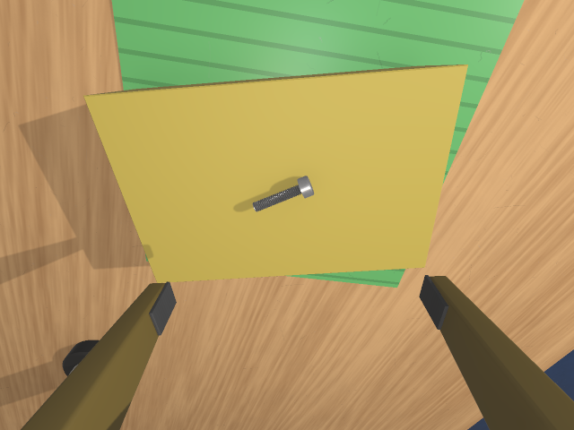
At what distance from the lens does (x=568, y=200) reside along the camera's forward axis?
0.952ft

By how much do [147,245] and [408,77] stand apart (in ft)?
0.760

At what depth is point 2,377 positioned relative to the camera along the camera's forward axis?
437 mm

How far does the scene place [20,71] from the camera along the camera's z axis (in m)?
0.231

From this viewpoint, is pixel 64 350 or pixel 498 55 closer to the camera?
pixel 498 55

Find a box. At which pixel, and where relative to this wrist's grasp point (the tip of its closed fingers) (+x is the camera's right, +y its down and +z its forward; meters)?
(262, 151), offset (-0.021, -0.075, 0.081)

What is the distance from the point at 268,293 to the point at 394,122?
0.255m

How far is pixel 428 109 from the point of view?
0.179 metres

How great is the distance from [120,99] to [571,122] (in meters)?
0.381

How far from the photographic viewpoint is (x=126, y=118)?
18.1 cm

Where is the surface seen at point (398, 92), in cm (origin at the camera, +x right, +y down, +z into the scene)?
(7.2, -7.9, 17.4)

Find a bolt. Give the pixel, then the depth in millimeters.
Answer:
[286, 194], 196 millimeters

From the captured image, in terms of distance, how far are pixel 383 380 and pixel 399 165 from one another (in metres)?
0.402

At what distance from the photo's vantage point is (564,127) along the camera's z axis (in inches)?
10.01

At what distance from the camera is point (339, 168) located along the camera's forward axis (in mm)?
198

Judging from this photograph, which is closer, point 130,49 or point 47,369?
point 130,49

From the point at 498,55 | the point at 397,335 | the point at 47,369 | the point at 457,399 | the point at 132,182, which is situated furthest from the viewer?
the point at 457,399

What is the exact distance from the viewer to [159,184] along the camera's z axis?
0.666 ft

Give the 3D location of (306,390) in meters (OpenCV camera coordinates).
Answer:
(0.032, 0.295, 0.456)
